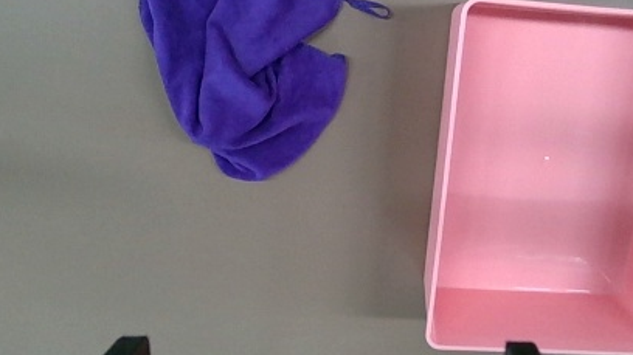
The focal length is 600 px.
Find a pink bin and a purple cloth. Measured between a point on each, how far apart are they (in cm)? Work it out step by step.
Pink bin: at (584, 115), depth ≈ 60.1 cm
Purple cloth: at (253, 93), depth ≈ 55.5 cm
Offset across the image ≈ 32.2 cm
Depth offset = 60.1 - 55.5 = 4.6 cm
Distance = √(offset across the image² + depth offset²) = √(32.2² + 4.6²) = 32.5 cm
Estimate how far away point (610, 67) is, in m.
0.591
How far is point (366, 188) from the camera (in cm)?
61.6
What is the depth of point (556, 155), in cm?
61.0
